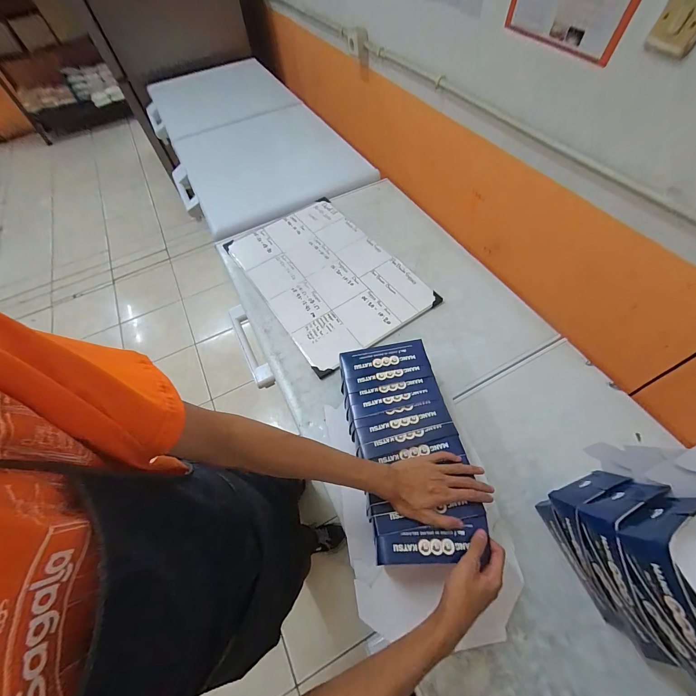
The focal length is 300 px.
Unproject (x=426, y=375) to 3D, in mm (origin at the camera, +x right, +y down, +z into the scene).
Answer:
(151, 53, 584)

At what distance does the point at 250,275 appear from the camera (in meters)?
0.89

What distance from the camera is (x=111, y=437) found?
0.850 ft

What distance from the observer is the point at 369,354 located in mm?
607

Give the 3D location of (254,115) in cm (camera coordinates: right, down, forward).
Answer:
(-44.4, -110.4, 143.3)

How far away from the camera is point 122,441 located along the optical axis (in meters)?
0.27

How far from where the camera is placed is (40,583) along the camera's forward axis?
18.4cm

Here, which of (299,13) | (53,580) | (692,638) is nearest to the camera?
(53,580)

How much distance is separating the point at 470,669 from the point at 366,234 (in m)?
0.98

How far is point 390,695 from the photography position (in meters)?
0.32

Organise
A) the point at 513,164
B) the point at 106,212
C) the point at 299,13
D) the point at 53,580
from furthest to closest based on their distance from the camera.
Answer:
the point at 106,212
the point at 299,13
the point at 513,164
the point at 53,580

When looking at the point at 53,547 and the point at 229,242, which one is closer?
the point at 53,547

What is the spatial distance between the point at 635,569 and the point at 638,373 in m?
0.60

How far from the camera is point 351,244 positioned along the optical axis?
0.93m

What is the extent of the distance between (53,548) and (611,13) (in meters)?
1.11

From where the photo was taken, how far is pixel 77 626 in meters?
0.20

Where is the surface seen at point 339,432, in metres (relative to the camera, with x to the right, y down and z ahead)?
(-0.018, 0.185, 0.658)

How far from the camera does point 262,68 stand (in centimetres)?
139.0

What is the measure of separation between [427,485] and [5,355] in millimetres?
485

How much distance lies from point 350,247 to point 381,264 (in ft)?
0.40

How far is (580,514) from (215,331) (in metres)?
1.81

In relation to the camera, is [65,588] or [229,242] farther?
[229,242]

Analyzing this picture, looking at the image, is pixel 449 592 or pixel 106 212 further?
pixel 106 212
